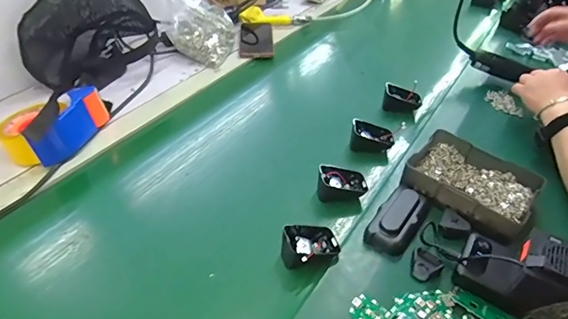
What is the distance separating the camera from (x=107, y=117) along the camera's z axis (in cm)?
68.5

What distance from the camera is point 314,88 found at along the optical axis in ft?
2.727

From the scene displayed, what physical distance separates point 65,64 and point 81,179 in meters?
0.265

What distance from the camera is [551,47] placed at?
0.887m

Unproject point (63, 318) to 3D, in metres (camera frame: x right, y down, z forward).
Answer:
(-0.338, 0.243, 0.616)

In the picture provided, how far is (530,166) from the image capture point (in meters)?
0.648

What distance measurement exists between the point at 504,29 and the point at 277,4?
59.8cm

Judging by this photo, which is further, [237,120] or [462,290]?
[237,120]

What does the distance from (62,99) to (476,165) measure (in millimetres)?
651

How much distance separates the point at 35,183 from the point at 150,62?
0.379 meters

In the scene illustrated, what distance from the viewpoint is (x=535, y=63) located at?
926mm

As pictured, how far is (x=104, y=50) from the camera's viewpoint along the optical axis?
87.8 centimetres

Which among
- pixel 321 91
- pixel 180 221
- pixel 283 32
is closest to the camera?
pixel 180 221

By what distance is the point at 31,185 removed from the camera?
57.7 cm

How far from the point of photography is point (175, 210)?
707 millimetres

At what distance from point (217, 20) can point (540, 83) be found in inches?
24.90

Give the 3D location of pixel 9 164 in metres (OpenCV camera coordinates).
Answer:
(-0.415, 0.008, 0.609)

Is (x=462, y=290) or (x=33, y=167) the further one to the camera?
(x=33, y=167)

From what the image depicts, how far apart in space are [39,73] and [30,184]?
0.906 ft

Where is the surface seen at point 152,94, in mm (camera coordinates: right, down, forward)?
(-253, -126, 774)

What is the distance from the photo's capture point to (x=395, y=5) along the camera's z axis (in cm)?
159.9

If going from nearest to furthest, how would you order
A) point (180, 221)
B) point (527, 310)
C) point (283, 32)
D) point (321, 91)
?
point (527, 310) → point (180, 221) → point (321, 91) → point (283, 32)

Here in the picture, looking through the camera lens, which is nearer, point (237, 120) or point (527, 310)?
point (527, 310)
